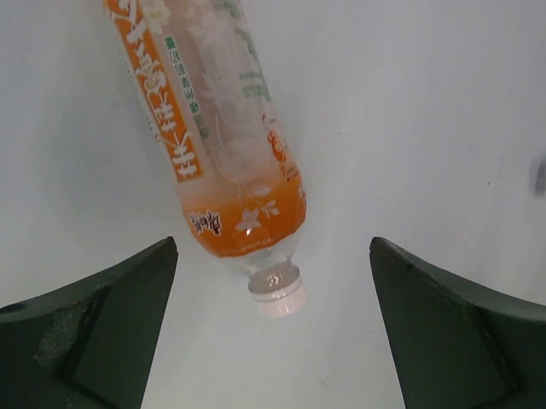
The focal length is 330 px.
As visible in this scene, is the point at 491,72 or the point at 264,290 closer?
the point at 264,290

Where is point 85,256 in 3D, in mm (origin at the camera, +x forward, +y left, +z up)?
(187, 107, -28)

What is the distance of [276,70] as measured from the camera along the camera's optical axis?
0.680 feet

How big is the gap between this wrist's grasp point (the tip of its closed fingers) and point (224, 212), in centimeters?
2.6

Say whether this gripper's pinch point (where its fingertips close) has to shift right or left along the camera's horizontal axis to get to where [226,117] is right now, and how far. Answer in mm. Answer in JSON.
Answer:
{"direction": "left", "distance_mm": 19}

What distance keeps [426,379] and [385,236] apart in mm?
167

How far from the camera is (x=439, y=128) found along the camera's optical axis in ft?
0.832

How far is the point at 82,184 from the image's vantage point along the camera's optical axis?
0.181 m

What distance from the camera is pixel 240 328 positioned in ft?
0.731

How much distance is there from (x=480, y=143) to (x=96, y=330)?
0.963 ft

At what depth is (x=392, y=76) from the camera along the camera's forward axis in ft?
0.769

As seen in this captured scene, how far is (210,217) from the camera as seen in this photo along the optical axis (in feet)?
0.502

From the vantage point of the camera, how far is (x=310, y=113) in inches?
8.60

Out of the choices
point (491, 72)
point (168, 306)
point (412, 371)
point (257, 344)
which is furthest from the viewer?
point (491, 72)

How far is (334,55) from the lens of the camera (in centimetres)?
21.8

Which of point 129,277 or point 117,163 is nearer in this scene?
point 129,277

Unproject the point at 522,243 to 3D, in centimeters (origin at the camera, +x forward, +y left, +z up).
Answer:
(30.1, -22.5, -3.3)

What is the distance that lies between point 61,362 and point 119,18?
0.139 m

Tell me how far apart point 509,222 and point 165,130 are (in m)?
0.298

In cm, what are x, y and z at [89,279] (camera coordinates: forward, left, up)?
(10.1, 5.7, -2.2)

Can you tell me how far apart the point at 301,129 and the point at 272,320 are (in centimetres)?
13.2

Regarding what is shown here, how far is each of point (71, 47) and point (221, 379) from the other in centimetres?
21.8

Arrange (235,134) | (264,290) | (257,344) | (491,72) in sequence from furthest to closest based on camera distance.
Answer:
(491,72) → (257,344) → (264,290) → (235,134)

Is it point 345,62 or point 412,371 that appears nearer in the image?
point 412,371

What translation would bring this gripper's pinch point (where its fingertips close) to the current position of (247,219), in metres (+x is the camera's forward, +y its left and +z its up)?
(0.001, 0.011, 0.012)

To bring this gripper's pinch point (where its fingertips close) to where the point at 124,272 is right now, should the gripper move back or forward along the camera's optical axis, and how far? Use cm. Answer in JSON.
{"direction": "back", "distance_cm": 4.3}

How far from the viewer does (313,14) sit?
210mm
